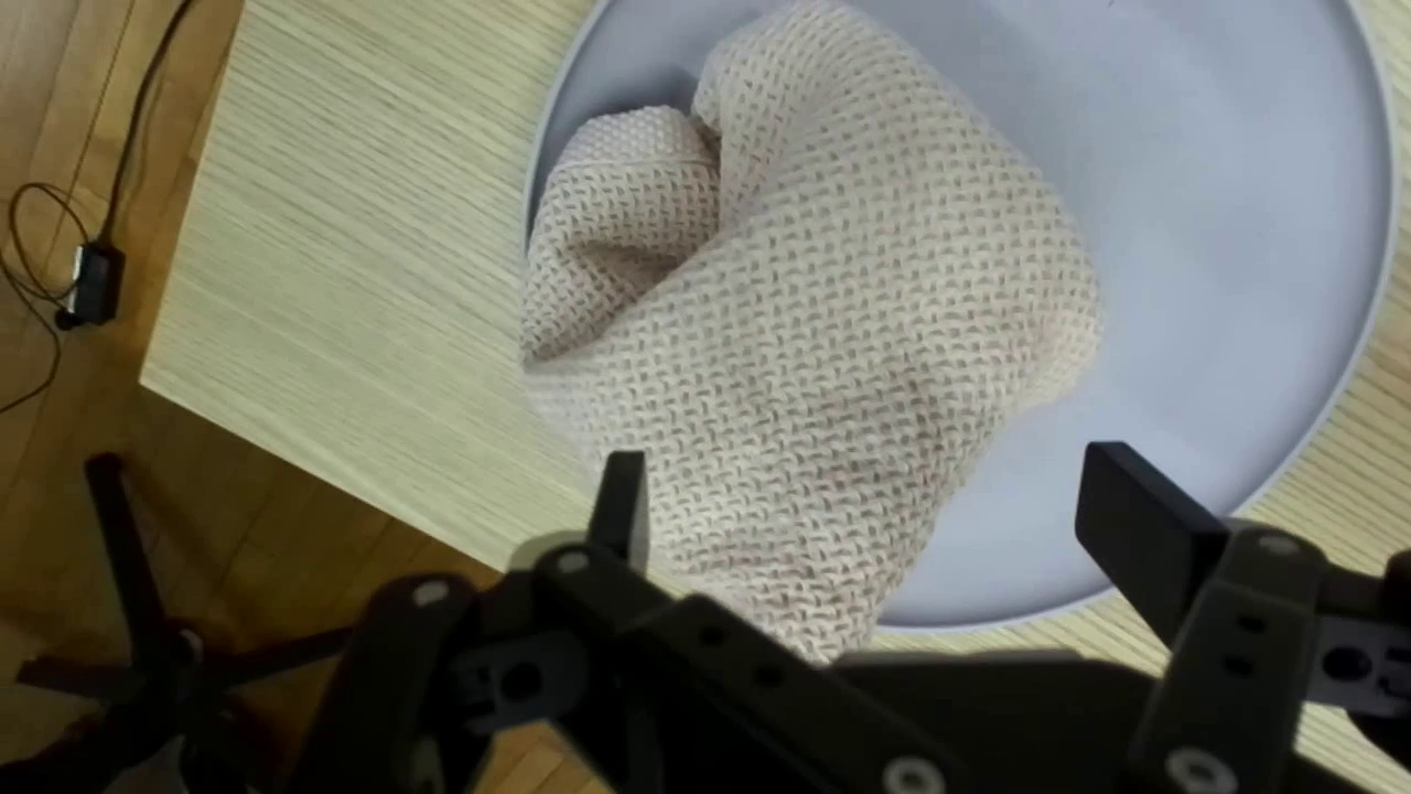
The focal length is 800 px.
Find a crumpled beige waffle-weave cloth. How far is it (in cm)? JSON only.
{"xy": [816, 309], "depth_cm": 18.6}
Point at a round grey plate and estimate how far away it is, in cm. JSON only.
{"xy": [1213, 243], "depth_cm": 25.1}
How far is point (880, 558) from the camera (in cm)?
18.9
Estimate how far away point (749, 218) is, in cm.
18.4
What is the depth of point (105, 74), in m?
0.992
